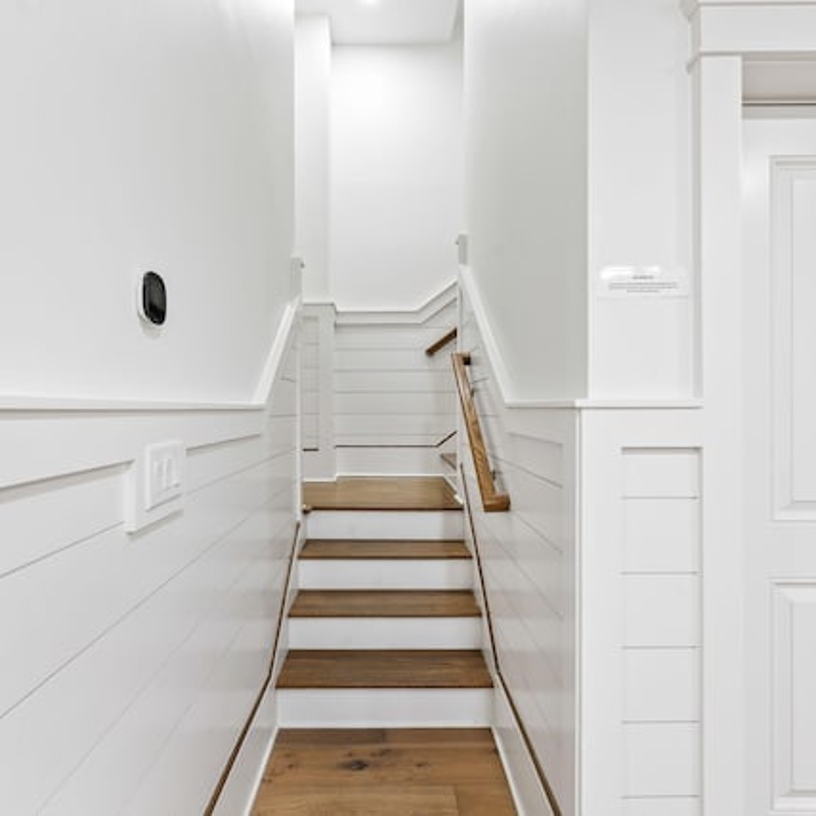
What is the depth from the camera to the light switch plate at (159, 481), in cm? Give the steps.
Edge pixels: (157, 442), (154, 524)
Actual span across the view ≈ 13.2 cm
Span in the image = √((157 - 154)² + (524 - 442)²) = 82 px
Focal length ≈ 690 px
Depth = focal length · actual span / span in the image = 690 · 13.2 / 82 = 111.1 cm
